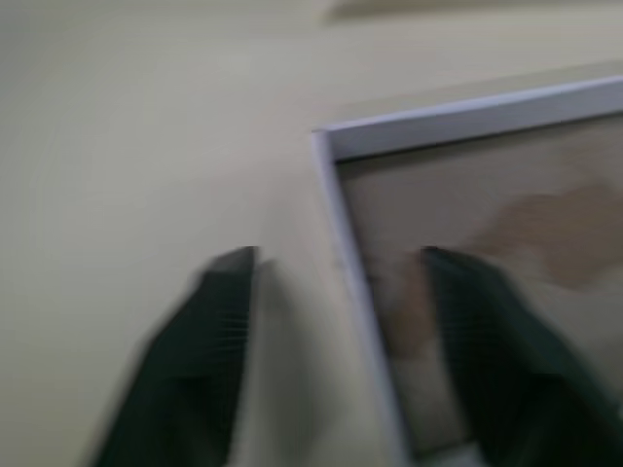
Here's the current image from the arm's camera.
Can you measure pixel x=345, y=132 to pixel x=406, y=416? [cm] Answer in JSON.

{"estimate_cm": 7.5}

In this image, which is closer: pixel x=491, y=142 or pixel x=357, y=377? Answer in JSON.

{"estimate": "pixel x=357, y=377"}

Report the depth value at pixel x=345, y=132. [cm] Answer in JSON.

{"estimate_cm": 10.8}

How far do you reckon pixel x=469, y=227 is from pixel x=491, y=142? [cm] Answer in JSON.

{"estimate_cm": 3.1}

